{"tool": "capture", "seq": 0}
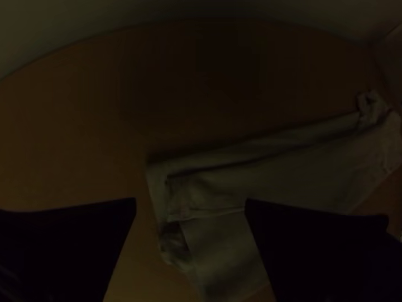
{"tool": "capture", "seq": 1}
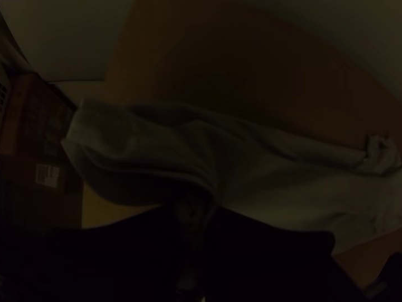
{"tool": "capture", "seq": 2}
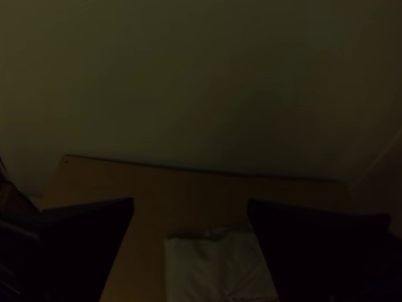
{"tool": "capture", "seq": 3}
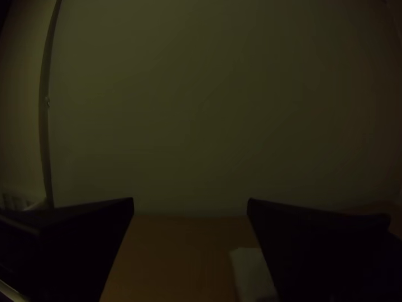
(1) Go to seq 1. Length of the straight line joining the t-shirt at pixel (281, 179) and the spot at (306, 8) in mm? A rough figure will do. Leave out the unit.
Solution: 330
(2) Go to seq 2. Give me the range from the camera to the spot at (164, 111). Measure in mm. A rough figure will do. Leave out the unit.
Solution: 460
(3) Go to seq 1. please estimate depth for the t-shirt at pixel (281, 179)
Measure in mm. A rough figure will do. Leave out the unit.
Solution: 178
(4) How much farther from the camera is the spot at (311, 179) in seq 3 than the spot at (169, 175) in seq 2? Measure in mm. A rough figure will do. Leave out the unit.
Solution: 83
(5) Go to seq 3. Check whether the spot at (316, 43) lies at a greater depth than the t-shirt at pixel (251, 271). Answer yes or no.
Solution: yes
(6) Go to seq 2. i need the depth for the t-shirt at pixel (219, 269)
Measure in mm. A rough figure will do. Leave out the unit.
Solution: 379
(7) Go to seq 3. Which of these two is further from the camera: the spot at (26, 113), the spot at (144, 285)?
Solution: spot at (26, 113)
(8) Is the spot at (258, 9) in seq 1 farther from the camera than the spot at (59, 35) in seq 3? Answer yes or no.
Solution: no
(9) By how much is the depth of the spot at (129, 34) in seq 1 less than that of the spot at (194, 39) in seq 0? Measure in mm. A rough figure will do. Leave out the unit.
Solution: 39
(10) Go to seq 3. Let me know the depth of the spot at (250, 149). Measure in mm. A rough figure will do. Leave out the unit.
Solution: 613
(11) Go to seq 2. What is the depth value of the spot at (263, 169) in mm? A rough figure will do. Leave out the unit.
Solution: 672
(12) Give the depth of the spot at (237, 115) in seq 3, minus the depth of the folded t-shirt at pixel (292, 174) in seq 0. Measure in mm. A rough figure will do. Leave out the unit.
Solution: 381
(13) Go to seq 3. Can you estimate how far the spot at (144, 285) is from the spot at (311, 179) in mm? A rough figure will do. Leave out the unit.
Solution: 636
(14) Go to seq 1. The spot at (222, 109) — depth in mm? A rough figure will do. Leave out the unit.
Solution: 208
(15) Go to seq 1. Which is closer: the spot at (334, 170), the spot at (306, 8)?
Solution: spot at (334, 170)
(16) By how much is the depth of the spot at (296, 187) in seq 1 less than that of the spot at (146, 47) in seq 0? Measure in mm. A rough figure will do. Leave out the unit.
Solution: 41
